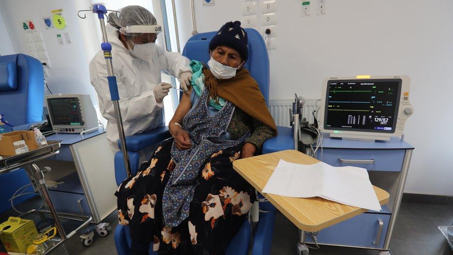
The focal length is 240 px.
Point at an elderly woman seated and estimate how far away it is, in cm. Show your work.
Pixel: (200, 159)
Opposite edges: (163, 251), (245, 32)
Apparent span = sqrt((245 - 163)^2 + (251 - 32)^2) = 234 px
Physical span: about 96.1 cm
Depth = focal length * physical span / apparent span = 240 * 96.1 / 234 = 98.6 cm
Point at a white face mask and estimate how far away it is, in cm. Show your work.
Pixel: (222, 69)
Opposite edges: (207, 64), (235, 73)
Apparent span = sqrt((235 - 207)^2 + (73 - 64)^2) = 29 px
Physical span: about 14.0 cm
Depth = focal length * physical span / apparent span = 240 * 14.0 / 29 = 115.9 cm
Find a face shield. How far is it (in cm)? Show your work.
Pixel: (142, 40)
Opposite edges: (130, 25), (155, 57)
Apparent span = sqrt((155 - 130)^2 + (57 - 25)^2) = 41 px
Physical span: about 20.4 cm
Depth = focal length * physical span / apparent span = 240 * 20.4 / 41 = 119.4 cm
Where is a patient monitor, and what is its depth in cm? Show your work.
Pixel: (365, 107)
Opposite edges: (320, 110), (410, 103)
Apparent span = sqrt((410 - 320)^2 + (110 - 103)^2) = 90 px
Physical span: about 42.7 cm
Depth = focal length * physical span / apparent span = 240 * 42.7 / 90 = 113.9 cm
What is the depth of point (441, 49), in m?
1.346
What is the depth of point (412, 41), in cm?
136.7
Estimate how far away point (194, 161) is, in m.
1.001
